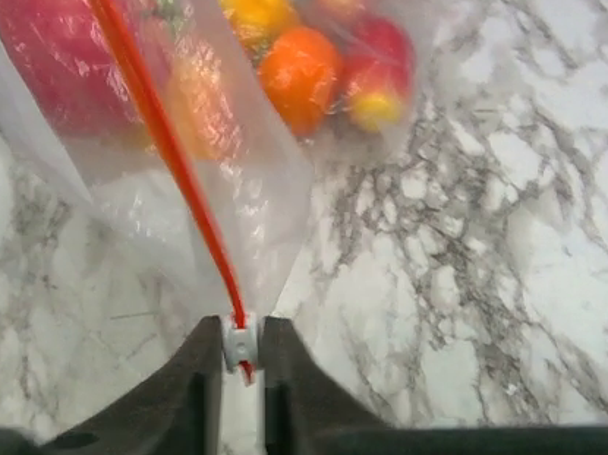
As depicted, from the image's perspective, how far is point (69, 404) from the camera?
14.20 inches

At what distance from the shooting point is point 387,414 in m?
0.381

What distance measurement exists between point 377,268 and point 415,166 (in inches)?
4.02

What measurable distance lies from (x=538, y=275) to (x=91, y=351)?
332mm

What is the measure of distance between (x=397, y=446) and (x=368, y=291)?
39.3 centimetres

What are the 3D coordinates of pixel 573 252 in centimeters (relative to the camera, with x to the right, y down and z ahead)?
(21.0, 2.0, 45.9)

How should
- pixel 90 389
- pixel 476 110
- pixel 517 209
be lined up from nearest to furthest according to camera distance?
pixel 90 389
pixel 517 209
pixel 476 110

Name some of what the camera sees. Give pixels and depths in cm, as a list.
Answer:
- white zipper slider (242, 343): 13.9 cm

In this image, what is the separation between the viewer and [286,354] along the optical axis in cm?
11.0

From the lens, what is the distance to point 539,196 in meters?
0.482

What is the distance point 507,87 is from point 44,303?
1.421 feet

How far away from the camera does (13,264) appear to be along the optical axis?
404mm

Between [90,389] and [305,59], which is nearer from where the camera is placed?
[90,389]

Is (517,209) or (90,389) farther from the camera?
(517,209)

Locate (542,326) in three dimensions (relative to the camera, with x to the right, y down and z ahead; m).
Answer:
(0.173, 0.073, 0.424)

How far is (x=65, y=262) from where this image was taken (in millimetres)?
408

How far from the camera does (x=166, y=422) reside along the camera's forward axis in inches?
3.10

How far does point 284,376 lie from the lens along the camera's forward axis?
0.324 feet
